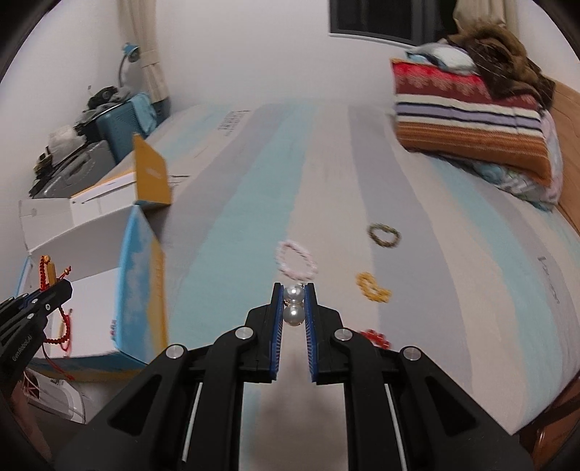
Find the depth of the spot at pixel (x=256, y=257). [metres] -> 0.360 metres
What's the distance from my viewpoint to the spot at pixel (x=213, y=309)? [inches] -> 11.5 inches
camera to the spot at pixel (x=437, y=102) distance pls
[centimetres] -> 57.9 centimetres
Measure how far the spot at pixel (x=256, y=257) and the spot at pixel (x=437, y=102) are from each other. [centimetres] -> 80.4 centimetres
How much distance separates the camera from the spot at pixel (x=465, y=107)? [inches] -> 20.6 inches
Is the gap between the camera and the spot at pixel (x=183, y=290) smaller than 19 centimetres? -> nope
